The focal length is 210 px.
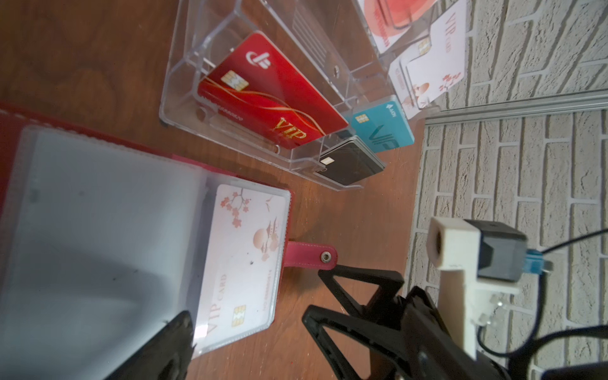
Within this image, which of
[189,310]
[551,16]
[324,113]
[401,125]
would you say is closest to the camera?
[189,310]

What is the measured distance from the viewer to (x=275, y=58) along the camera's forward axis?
0.091 meters

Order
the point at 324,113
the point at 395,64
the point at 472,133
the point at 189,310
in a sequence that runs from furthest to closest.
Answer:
the point at 472,133
the point at 395,64
the point at 324,113
the point at 189,310

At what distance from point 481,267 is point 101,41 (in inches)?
8.84

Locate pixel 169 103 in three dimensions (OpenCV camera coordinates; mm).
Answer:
(-65, -44, 107)

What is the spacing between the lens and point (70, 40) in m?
0.080

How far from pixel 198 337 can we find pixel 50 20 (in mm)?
139

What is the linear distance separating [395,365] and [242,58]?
0.180 m

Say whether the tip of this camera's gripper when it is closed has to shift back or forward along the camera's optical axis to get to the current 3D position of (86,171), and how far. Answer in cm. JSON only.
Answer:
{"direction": "back", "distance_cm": 1.7}

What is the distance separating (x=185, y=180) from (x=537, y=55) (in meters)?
0.754

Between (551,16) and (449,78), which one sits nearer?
(449,78)

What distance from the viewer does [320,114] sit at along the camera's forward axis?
0.133m

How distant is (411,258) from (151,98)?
0.777 m

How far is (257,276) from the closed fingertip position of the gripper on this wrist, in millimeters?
56

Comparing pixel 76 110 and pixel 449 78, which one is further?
pixel 449 78

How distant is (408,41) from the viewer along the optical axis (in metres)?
0.145

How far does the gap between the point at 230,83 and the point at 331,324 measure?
0.154 metres

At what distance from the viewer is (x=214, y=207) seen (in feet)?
0.381

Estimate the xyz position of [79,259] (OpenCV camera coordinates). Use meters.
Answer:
(-0.079, 0.021, 0.077)

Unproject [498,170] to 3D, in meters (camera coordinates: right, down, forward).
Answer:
(0.585, -0.075, 0.617)

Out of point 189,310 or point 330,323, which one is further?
point 330,323

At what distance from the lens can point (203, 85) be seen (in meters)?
0.105

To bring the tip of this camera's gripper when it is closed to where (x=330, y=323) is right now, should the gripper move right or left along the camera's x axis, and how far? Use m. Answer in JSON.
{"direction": "right", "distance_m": 0.024}

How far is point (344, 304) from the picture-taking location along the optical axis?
220 millimetres

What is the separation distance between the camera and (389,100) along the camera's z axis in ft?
0.500

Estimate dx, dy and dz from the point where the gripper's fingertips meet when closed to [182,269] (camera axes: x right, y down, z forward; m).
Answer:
(-0.056, -0.018, 0.009)

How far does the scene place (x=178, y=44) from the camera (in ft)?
0.353
